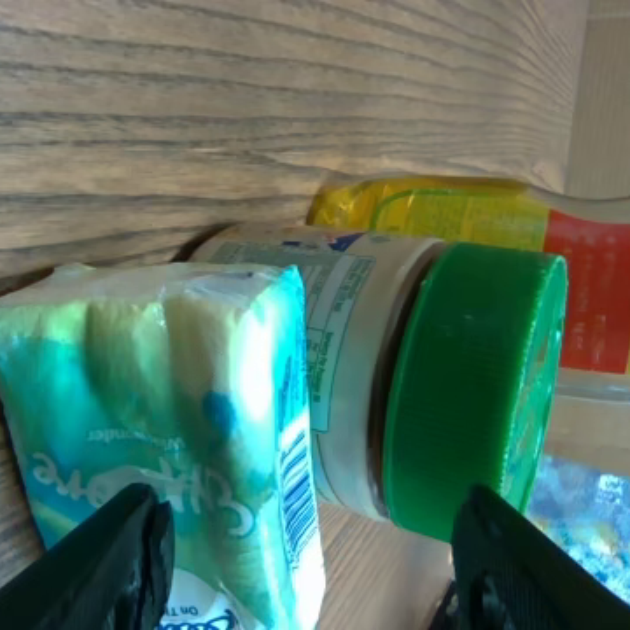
To point the jaws dead-on at the green packet seen at (146, 356), how much should they move horizontally and vertically in the tool frame? (Unit: metres)
Answer:
Move 0.022 meters left and 0.028 meters up to align with the green packet seen at (146, 356).
How far off is the green packet seen at (146, 356) from whoever took this picture? (Unit: metres)
Answer:
It's 0.087 meters away.
